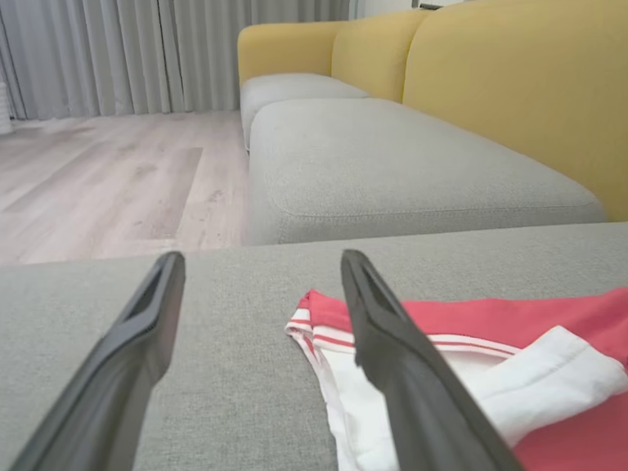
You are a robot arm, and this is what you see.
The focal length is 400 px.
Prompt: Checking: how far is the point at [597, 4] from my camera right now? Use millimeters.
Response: 771 millimeters

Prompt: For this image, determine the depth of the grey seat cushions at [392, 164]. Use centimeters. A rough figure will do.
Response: 71 centimeters

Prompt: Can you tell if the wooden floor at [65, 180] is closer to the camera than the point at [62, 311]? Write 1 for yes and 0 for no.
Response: 0

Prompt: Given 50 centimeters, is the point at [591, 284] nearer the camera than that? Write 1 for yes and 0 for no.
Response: 1

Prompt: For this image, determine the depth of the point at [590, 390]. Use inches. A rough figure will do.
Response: 8 inches

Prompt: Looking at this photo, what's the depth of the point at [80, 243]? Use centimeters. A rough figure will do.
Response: 117 centimeters

